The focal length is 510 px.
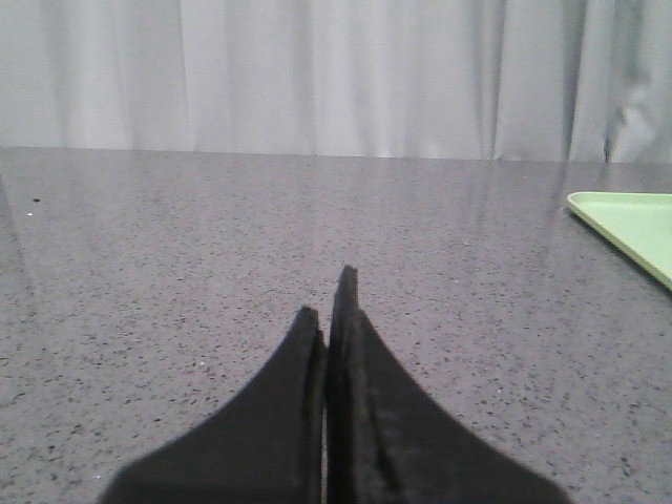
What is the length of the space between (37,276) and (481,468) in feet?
1.25

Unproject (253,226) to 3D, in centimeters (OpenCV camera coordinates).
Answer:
(-7.7, -0.2, 47.4)

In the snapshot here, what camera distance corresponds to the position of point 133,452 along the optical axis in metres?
0.22

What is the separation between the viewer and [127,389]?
25.5 centimetres

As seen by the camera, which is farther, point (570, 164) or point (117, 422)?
point (570, 164)

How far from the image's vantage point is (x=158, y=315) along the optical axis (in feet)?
1.05

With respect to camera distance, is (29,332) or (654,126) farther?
(654,126)

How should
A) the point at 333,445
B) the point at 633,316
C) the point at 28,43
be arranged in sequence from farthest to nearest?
1. the point at 28,43
2. the point at 633,316
3. the point at 333,445

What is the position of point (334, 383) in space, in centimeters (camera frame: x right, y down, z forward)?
(0.0, 3.1, 10.2)

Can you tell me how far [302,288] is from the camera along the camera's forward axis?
358 mm

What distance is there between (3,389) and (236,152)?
538 mm

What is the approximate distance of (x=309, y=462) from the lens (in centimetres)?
6.4

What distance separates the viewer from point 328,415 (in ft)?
0.33

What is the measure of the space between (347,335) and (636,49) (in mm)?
771

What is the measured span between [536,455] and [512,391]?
0.139ft

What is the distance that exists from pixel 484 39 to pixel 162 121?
18.12 inches

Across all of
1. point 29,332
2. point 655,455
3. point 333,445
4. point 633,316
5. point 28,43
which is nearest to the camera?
point 333,445

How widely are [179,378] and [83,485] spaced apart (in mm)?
69

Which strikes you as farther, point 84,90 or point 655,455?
point 84,90

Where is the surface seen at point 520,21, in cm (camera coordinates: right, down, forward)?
(23.9, -27.0, 67.7)

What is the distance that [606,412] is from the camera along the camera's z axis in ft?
0.81

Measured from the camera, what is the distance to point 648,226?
1.613 feet

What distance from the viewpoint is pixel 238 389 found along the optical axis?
10.05 inches
